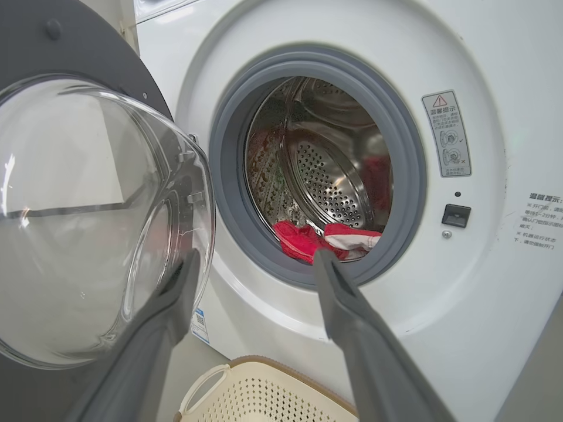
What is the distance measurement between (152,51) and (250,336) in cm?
55.4

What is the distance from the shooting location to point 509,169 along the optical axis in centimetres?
26.7

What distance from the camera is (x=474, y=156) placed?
295 mm

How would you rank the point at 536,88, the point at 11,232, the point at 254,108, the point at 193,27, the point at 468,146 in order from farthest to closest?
1. the point at 254,108
2. the point at 193,27
3. the point at 468,146
4. the point at 536,88
5. the point at 11,232

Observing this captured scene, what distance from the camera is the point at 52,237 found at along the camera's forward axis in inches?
8.01

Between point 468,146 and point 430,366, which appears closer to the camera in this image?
point 468,146

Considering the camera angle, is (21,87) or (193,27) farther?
(193,27)

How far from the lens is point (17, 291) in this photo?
0.185m

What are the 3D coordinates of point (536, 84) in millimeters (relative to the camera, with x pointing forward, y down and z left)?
(242, -97, -195)

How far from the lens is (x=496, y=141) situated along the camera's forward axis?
275mm

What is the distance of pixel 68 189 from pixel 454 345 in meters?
0.428

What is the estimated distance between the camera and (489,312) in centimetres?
30.8

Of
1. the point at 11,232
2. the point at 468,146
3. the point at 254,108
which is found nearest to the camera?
the point at 11,232

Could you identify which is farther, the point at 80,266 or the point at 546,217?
the point at 546,217

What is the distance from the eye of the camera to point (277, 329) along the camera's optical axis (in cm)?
51.3

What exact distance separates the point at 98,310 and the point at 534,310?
409 mm

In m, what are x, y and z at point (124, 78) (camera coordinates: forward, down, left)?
(0.331, -0.157, 0.186)

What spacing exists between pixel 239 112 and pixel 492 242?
14.33 inches

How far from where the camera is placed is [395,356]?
66 mm

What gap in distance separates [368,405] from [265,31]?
1.347 feet

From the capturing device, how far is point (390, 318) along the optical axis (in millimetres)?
393

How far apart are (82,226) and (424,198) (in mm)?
340

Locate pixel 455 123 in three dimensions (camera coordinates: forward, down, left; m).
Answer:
(0.296, -0.082, -0.162)
